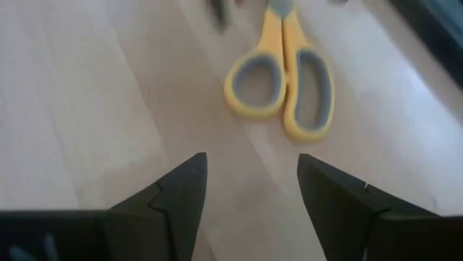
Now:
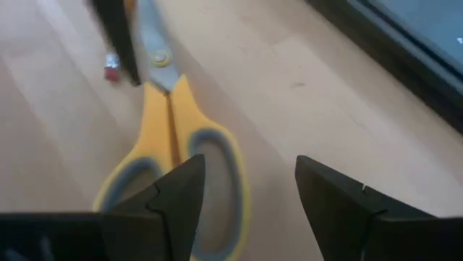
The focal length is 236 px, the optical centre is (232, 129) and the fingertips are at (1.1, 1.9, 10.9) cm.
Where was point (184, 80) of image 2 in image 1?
[295, 13]
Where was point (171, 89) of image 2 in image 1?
[285, 17]
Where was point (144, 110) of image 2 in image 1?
[264, 23]
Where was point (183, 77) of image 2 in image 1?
[294, 11]
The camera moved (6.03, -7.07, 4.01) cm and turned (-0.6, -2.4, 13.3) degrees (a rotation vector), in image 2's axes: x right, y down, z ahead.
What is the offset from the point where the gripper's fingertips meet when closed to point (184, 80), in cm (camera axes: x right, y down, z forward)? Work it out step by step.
Match in image 1: (295, 13)
Lens distortion: small
Without the rotation = (295, 13) rotated by (0.6, 2.4, -13.3) degrees = (277, -4)
Shift in x = 277 - 184 = 93 px
Pixels from centre = 277 - 232 = 45 px
Depth = (focal length * move right - pixels from centre * move ahead) / shift = (236 * 6.03 - 45 * 4.01) / 93 = (1423.08 - 180.45) / 93 = 1242.63 / 93 = 13.4 cm
Right of the camera = (x - centre x) * depth / focal length = (184 - 232) * 13.4 / 236 = -2.7 cm
Down from the camera = (y - centre y) * depth / focal length = (80 - 129) * 13.4 / 236 = -2.8 cm
Offset = (right, down, depth) - fingertips = (-2.7, -2.8, 13.4) - (1.1, 1.9, 10.9) = (-3.8, -4.7, 2.5) cm
Is that point where the fingertips would close? no
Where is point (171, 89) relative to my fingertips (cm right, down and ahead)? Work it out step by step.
Match in image 1: (285, 17)
Lens distortion: small
Without the rotation = (285, 17) rotated by (0.6, 2.4, -13.3) degrees = (268, 3)
Shift in x = 268 - 171 = 97 px
Pixels from centre = 268 - 232 = 36 px
Depth = (focal length * move right - pixels from centre * move ahead) / shift = (236 * 6.03 - 36 * 4.01) / 97 = (1423.08 - 144.36) / 97 = 1278.72 / 97 = 13.2 cm
Right of the camera = (x - centre x) * depth / focal length = (171 - 232) * 13.2 / 236 = -3.4 cm
Down from the camera = (y - centre y) * depth / focal length = (89 - 129) * 13.2 / 236 = -2.2 cm
Offset = (right, down, depth) - fingertips = (-3.4, -2.2, 13.2) - (1.1, 1.9, 10.9) = (-4.5, -4.1, 2.3) cm
Is that point where the fingertips would close? no
